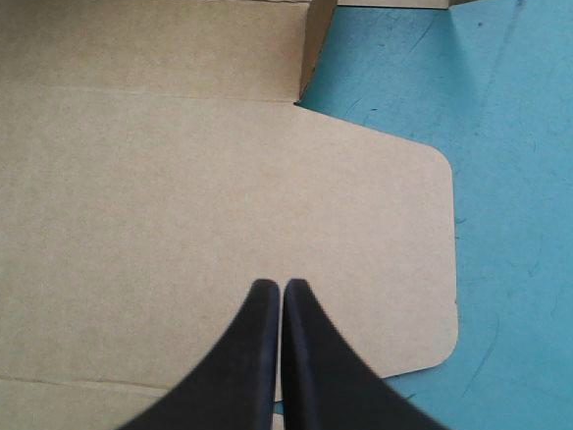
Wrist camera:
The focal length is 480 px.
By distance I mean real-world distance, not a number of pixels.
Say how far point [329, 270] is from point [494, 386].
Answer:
10.1 cm
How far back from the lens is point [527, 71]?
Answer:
32.9 cm
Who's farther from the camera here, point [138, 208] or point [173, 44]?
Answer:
Point [173, 44]
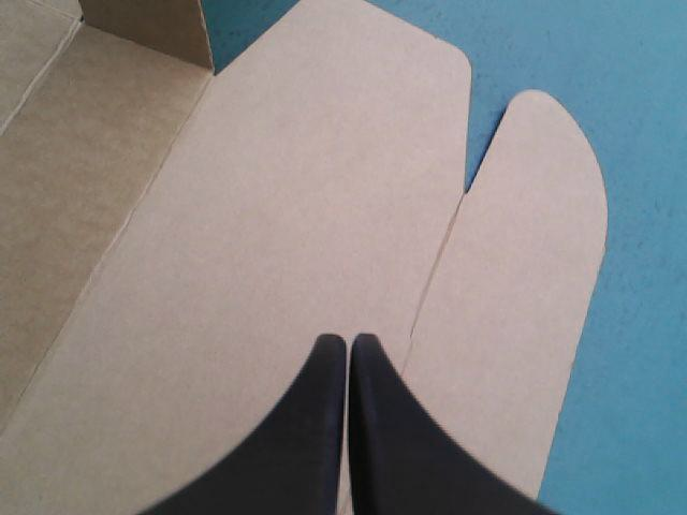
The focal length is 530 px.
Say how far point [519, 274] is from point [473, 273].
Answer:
3.0 cm
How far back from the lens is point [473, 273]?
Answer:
34.2 cm
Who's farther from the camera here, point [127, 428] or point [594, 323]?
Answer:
Point [594, 323]
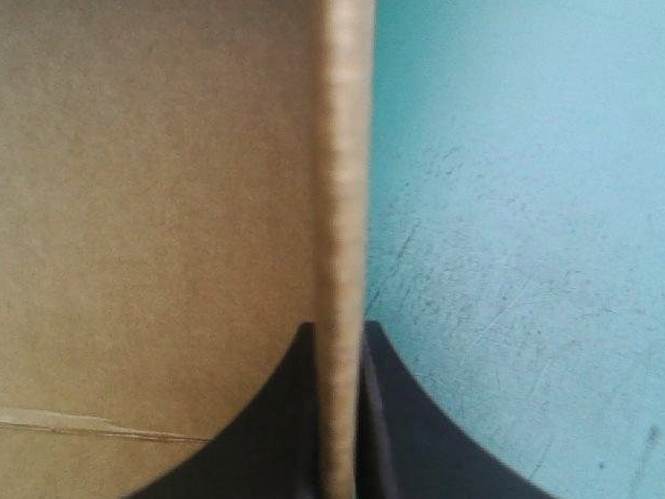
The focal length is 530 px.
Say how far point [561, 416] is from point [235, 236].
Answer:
27.5 cm
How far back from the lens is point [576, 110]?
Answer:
40.7 cm
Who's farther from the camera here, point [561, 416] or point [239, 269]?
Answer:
Point [561, 416]
